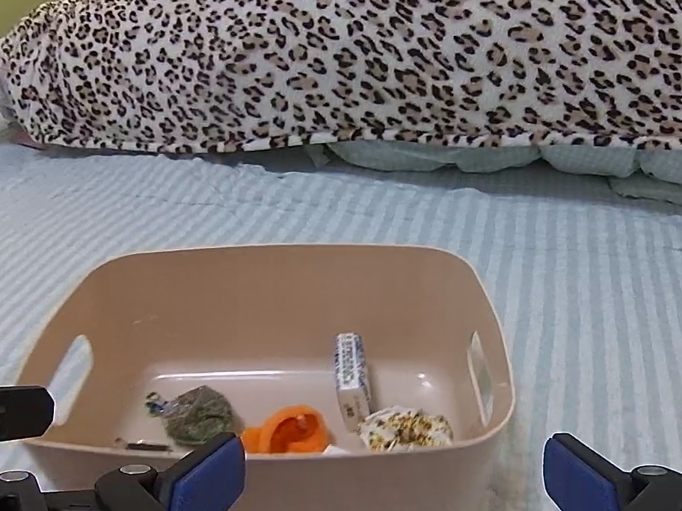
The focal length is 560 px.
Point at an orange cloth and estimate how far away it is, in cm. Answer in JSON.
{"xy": [290, 433], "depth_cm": 37.8}
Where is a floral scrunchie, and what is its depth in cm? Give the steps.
Pixel: (406, 428)
Edge pixels: (359, 429), (452, 429)
Size in the image = 452 - 359 = 93 px
Real size ≈ 6.6 cm
Depth = focal length × real size / size in the image = 560 × 6.6 / 93 = 39.7 cm
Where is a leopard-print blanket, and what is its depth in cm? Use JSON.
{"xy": [436, 21], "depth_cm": 61.1}
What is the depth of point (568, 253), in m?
0.602
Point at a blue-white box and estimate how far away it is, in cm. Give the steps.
Pixel: (350, 370)
Edge pixels: (346, 333), (358, 431)
Size in the image = √((358 - 346)² + (431 - 333)²) = 99 px
Real size ≈ 7.5 cm
Depth = focal length × real size / size in the image = 560 × 7.5 / 99 = 42.4 cm
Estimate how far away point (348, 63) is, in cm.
65.2
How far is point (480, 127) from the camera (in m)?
0.670
